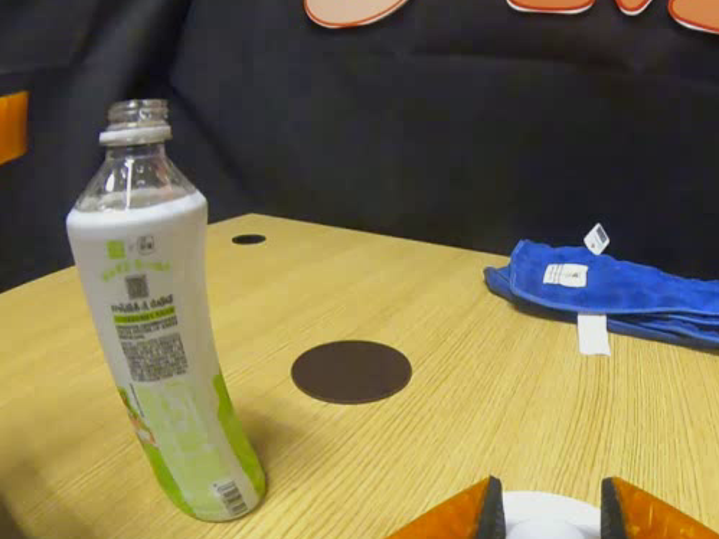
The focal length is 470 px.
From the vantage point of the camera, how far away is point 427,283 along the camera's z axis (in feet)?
1.650

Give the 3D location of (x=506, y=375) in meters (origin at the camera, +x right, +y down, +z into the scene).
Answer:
(0.101, 0.086, 0.306)

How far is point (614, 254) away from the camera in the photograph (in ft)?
1.622

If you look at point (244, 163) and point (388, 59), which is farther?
point (244, 163)

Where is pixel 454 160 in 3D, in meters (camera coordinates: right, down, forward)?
(0.119, -0.163, 0.586)

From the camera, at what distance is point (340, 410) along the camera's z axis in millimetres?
278

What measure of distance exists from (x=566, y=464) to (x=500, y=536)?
0.419 ft

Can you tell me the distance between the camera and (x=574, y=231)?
518 mm

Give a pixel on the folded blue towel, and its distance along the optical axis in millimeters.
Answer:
(636, 299), 373 millimeters

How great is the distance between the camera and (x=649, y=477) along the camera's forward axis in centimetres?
18.3

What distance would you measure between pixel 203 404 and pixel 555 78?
517 mm

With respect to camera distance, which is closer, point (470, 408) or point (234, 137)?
point (470, 408)

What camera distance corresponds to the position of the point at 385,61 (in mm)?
602

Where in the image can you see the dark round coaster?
[352,372]

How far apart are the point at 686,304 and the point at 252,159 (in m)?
0.746

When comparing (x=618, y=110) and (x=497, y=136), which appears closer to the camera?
(x=618, y=110)

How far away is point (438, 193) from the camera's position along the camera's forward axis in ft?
2.021

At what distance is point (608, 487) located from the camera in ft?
0.380

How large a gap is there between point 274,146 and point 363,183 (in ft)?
0.694

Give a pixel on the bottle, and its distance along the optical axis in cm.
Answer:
(157, 322), 14.8 cm
